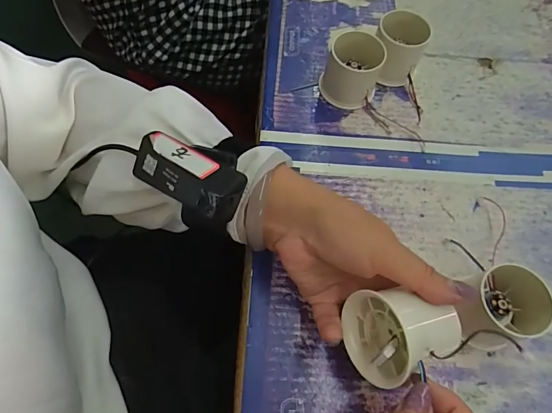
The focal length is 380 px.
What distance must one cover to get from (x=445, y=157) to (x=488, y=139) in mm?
52

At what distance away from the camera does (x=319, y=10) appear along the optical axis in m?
0.442

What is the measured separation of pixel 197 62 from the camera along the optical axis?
2.002 ft

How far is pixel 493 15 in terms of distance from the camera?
18.03 inches

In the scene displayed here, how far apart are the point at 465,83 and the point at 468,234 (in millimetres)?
175

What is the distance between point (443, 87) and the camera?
0.401 m

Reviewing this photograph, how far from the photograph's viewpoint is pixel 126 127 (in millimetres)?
260

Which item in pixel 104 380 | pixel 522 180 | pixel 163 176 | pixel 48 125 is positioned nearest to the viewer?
pixel 163 176

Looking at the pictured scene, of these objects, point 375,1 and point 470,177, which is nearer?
point 470,177

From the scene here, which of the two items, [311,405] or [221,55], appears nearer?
[311,405]

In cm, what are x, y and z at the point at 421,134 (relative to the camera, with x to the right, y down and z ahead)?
(14.3, -7.1, 37.3)

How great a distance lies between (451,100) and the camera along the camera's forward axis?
0.394 metres

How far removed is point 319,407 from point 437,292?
0.388 feet

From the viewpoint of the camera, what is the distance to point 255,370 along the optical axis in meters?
0.275

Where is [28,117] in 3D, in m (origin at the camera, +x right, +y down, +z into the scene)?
(-0.165, -0.059, 0.254)

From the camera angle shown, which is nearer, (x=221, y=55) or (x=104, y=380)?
(x=104, y=380)

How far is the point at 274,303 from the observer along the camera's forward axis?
296mm

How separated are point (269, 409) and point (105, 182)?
0.637 ft

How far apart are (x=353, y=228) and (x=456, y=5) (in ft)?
1.267

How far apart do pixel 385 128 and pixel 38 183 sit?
308 millimetres

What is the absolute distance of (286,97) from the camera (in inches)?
15.08

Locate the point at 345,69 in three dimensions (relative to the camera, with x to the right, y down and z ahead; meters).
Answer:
(0.063, -0.124, 0.345)

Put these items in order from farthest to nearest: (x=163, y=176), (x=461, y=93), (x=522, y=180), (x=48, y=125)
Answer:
(x=461, y=93)
(x=522, y=180)
(x=48, y=125)
(x=163, y=176)
